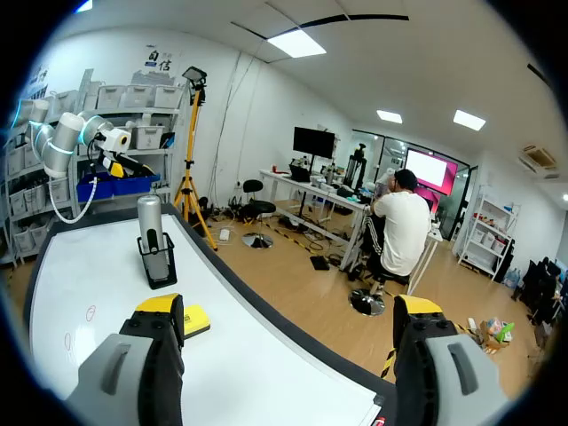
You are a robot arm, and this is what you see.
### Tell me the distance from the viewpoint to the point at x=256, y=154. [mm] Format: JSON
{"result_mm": 3097}

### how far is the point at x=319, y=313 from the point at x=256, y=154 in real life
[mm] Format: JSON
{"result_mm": 2682}

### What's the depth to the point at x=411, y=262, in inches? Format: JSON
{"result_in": 44.8}

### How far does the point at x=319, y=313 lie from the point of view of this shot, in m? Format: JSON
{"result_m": 1.324}

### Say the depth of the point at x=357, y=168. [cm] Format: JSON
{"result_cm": 393.9}

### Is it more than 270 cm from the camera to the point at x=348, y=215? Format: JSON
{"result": true}

